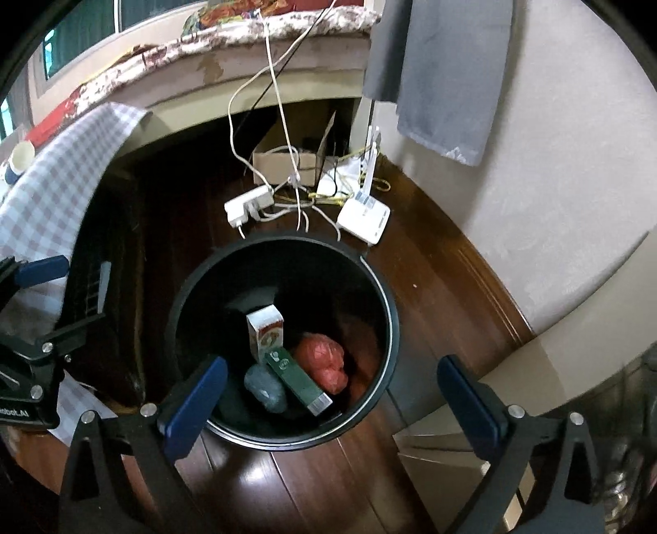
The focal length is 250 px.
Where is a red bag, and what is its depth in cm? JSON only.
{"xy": [325, 362], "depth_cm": 40.0}
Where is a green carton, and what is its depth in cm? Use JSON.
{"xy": [298, 380], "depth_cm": 38.1}
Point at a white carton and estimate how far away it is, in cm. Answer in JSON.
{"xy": [265, 333], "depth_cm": 37.6}
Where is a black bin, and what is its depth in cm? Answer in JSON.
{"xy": [386, 329], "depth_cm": 23.7}
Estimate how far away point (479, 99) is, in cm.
21.9
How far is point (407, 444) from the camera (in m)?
0.323
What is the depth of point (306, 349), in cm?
41.2
